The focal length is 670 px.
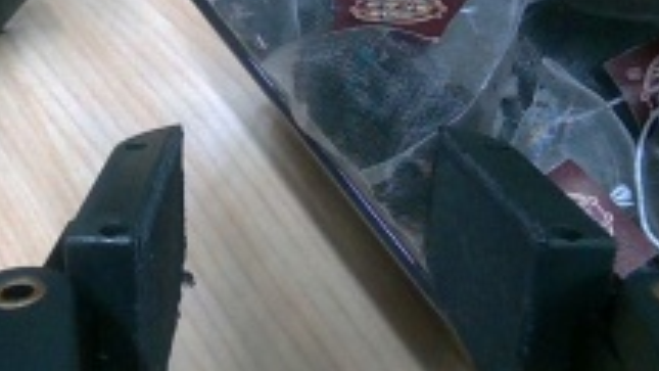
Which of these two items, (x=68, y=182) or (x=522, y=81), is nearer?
(x=522, y=81)

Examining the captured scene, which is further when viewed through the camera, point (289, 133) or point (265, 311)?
point (289, 133)

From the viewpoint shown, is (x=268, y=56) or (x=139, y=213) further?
(x=268, y=56)

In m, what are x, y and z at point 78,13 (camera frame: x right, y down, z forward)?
(-0.087, -0.060, 0.220)

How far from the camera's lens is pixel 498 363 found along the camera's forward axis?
0.087m

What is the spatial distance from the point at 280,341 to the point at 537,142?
8.8cm

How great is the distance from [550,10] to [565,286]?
6.4 centimetres

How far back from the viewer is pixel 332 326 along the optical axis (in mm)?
178

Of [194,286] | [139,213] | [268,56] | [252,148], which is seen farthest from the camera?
[252,148]

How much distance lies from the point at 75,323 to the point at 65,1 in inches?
7.51

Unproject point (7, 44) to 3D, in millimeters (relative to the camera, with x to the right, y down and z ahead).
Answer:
(-107, -47, 207)

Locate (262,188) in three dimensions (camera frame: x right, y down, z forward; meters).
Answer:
(-0.020, 0.001, 0.196)

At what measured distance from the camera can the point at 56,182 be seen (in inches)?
7.25

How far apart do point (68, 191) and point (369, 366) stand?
9.5 cm

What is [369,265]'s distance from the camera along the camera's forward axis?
7.46 inches

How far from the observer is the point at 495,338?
0.088m

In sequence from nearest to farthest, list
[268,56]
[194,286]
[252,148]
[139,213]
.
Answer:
[139,213]
[268,56]
[194,286]
[252,148]

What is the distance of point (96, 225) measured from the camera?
0.230 ft

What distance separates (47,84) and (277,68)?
97mm

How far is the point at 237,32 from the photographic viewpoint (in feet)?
0.470

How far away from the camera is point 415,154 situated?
0.128 meters

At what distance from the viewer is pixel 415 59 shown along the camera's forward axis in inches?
5.08
